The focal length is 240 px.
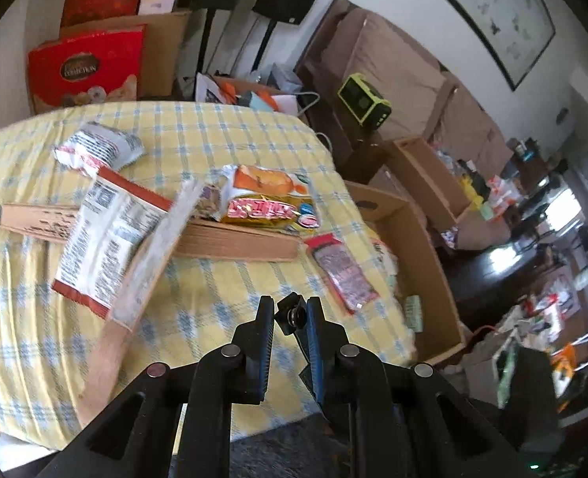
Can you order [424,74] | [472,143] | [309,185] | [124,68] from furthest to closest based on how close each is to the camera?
[472,143]
[424,74]
[124,68]
[309,185]

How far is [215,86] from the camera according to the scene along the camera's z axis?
1.935 feet

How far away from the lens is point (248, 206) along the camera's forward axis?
20.0 centimetres

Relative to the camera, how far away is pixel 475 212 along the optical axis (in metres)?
1.102

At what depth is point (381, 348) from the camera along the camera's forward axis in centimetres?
20.8

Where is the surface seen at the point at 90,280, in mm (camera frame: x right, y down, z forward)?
(-139, 28, 121)

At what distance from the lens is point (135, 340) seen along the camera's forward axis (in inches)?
5.17

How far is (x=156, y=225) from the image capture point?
0.498ft

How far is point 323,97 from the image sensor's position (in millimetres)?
662

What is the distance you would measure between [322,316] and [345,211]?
205mm

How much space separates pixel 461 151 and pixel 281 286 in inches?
59.15

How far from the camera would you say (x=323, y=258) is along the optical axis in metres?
0.234

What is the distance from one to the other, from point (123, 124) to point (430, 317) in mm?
670

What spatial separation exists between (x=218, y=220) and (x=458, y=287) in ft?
5.650

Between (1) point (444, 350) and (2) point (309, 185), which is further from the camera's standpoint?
(1) point (444, 350)

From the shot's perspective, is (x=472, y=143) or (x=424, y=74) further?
(x=472, y=143)

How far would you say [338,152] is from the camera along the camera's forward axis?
0.564 m

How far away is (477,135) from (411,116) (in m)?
0.740

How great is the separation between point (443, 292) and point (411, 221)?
0.198 metres

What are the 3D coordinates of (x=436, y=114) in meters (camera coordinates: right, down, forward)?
(0.763, -0.666, 1.014)

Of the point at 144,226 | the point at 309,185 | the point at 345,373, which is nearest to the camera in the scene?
the point at 345,373

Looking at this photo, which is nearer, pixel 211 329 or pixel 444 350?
pixel 211 329

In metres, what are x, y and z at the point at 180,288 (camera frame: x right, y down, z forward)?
(-0.086, 0.038, 0.167)
